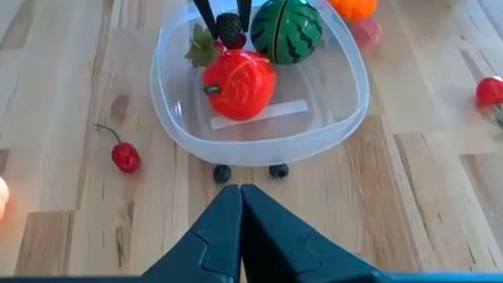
Tell me whether the jaws would still fall short of the green melon once pushed 400 mm along their axis. Answer: No
What's the distance between the gripper's fingertips and the small red tomato at 492,89, in mm? A rough figure will do. Answer: 318 mm
Shift the hand to face the green melon: how much over and up or down, in mm? A rough figure will do. Answer: 56 mm right; 32 mm up
